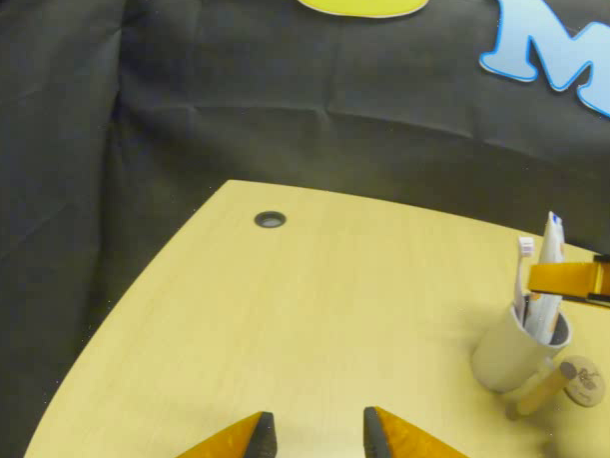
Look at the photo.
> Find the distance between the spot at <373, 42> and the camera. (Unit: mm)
559
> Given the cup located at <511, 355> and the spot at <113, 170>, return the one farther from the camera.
spot at <113, 170>
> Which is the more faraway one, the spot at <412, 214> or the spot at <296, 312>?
spot at <412, 214>
